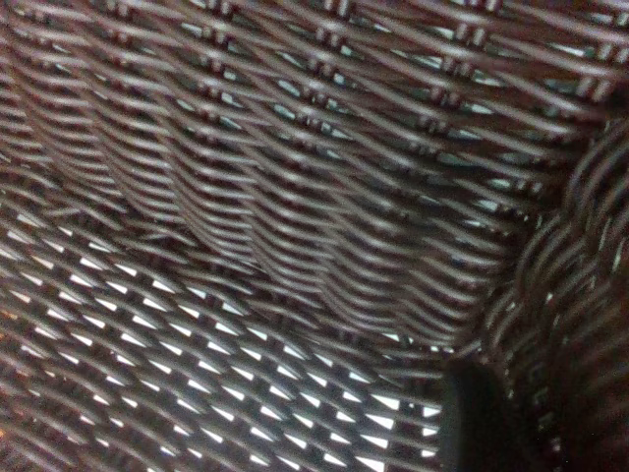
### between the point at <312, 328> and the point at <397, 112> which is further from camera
the point at <312, 328>

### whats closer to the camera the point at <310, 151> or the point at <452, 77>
the point at <452, 77>

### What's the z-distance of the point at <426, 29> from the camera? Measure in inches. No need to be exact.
5in

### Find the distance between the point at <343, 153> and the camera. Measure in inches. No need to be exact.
6in

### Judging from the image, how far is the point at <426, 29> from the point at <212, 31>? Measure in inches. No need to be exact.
2in

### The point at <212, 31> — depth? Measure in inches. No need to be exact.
6in

